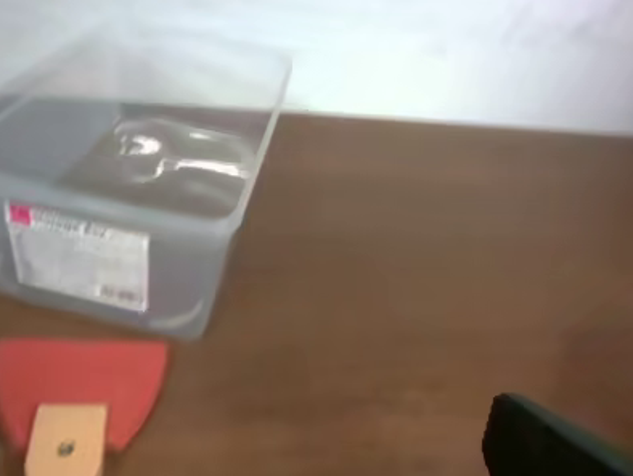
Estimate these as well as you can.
L/R of the wooden handle w.r.t. gripper - left
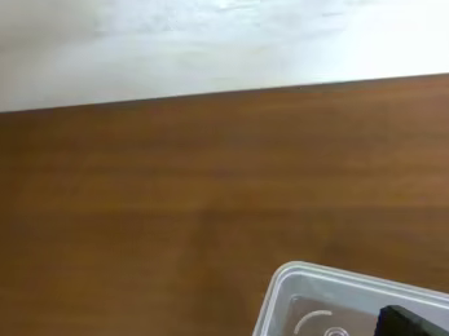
L/R of the container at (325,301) w.r.t. gripper - right
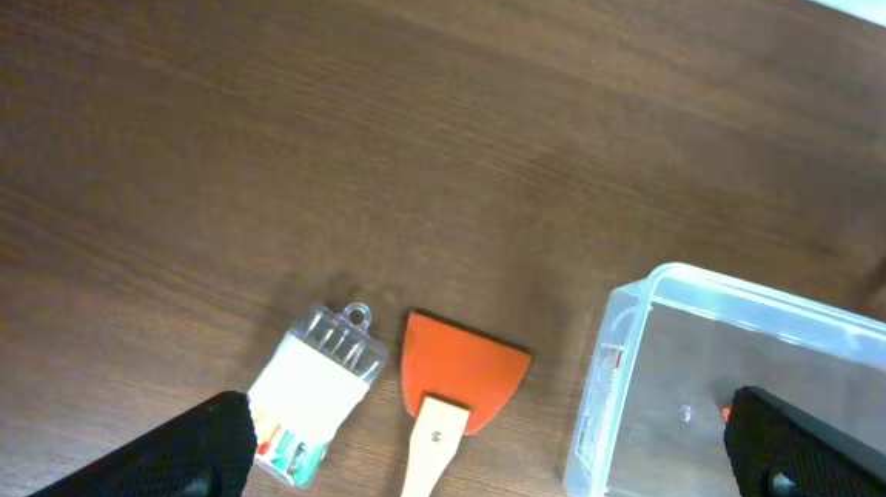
L/R of the wooden handle w.r.t. gripper - left
